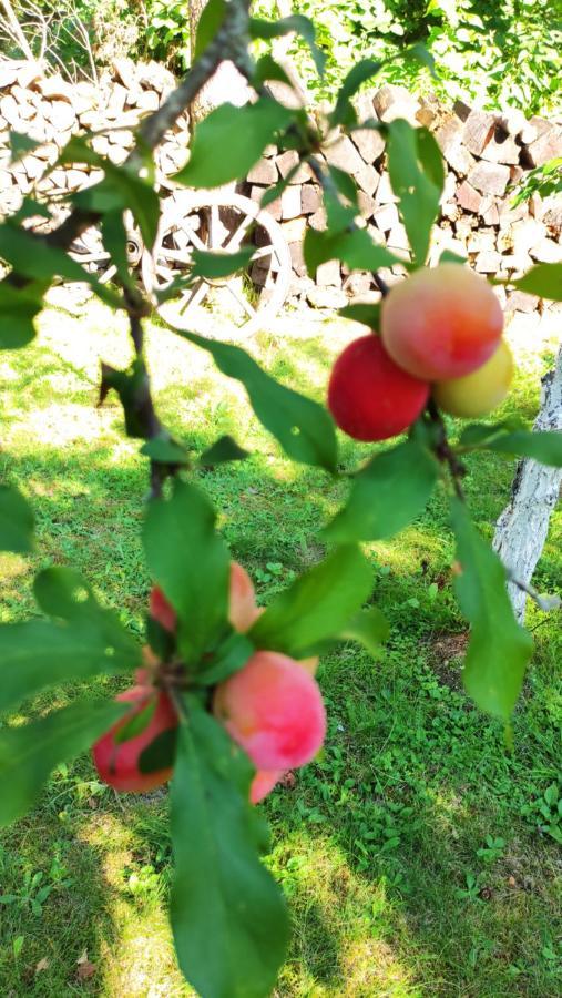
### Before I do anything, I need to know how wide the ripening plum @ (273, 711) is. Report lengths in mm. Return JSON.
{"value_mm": 35}

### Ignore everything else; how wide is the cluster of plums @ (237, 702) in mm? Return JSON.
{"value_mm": 71}

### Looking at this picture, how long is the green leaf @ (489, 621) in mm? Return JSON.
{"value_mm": 71}

